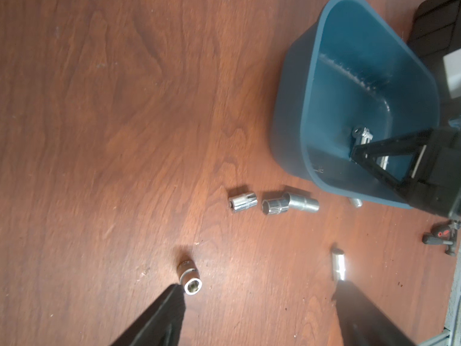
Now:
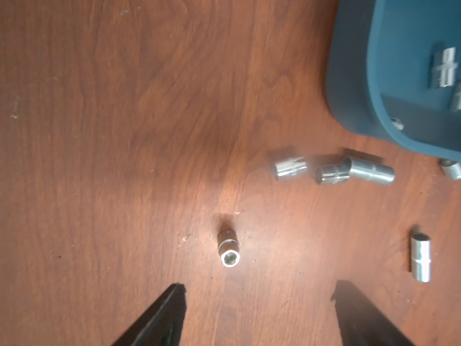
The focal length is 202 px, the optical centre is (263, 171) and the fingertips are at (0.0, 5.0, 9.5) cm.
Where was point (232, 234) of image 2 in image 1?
[192, 263]
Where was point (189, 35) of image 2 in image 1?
[161, 90]
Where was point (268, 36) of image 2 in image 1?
[228, 98]
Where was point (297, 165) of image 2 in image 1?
[250, 199]
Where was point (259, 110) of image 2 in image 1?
[219, 154]
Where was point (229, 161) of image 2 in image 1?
[192, 197]
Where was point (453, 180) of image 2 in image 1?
[356, 208]
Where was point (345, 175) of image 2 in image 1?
[286, 207]
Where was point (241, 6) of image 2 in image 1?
[207, 73]
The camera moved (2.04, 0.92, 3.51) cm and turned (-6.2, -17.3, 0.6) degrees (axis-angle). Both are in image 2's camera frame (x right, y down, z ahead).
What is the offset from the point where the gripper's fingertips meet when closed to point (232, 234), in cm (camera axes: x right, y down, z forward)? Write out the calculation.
In image 1: (192, 263)
Lens distortion: small
Without the rotation = (192, 263) rotated by (6.2, 17.3, -0.6) degrees = (258, 234)
Parallax in x = 258 - 232 = 26 px
Pixels from centre = 258 - 263 = -5 px
Depth = (focal length * move right - pixels from centre * move ahead) / parallax = (202 * 2.04 - (-5) * 3.51) / 26 = (412.08 - (-17.55)) / 26 = 429.63 / 26 = 16.5 cm
Right of the camera: about -2.5 cm
Down from the camera: about 4.8 cm
From the fingertips = (right, down, depth) - fingertips = (-2.5, 4.8, 16.5) - (0.0, 5.0, 9.5) = (-2.5, -0.2, 7.0) cm
Is that point where the fingertips would close? no
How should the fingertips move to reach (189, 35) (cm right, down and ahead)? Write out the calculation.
In image 1: (161, 90)
Lens distortion: small
Without the rotation = (161, 90) rotated by (6.2, 17.3, -0.6) degrees = (225, 74)
Parallax in y = 74 - 35 = 39 px
Pixels from centre = 74 - 171 = -97 px
Depth = (focal length * move down - pixels from centre * move ahead) / parallax = (202 * 0.92 - (-97) * 3.51) / 39 = (185.84 - (-340.47)) / 39 = 526.31 / 39 = 13.5 cm
Right of the camera: about -5.0 cm
Down from the camera: about -8.5 cm
From the fingertips = (right, down, depth) - fingertips = (-5.0, -8.5, 13.5) - (0.0, 5.0, 9.5) = (-5.0, -13.5, 4.0) cm
Is that point where the fingertips would close? no
